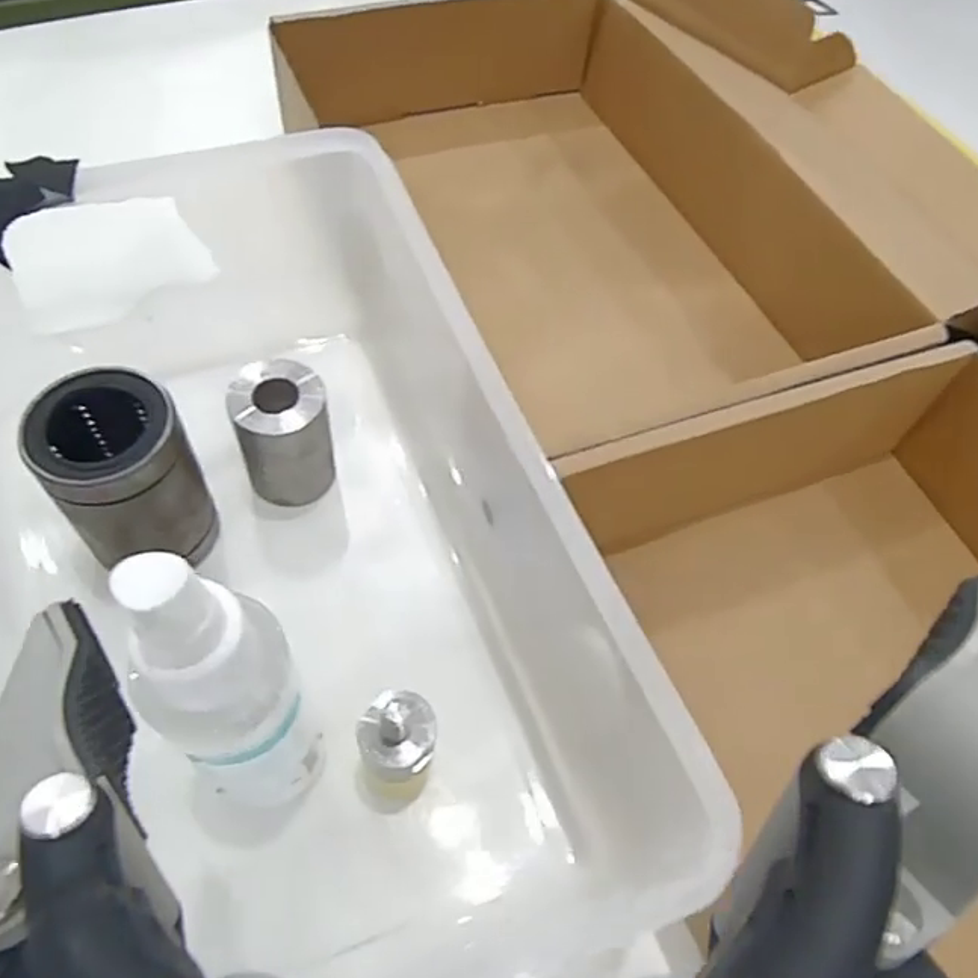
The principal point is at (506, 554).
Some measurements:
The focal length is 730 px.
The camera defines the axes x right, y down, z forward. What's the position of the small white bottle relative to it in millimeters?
(-61, 27, 165)
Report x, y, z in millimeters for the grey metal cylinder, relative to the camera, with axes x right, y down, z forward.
(-74, -48, 272)
